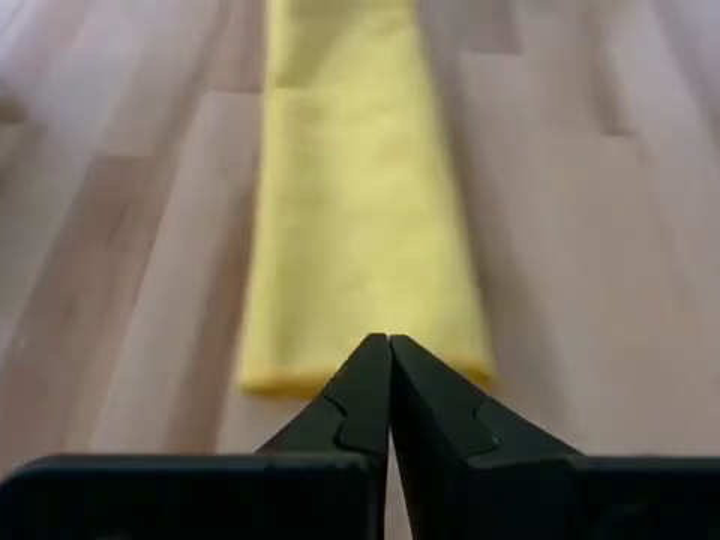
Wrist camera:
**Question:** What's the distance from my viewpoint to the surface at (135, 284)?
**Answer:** 202mm

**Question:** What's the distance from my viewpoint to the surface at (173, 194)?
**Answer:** 228mm

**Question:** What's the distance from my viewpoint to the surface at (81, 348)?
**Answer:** 186mm

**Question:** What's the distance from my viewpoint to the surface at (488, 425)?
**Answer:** 65mm

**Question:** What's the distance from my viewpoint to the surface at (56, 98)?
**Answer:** 264mm

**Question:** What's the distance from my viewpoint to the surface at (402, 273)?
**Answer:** 196mm

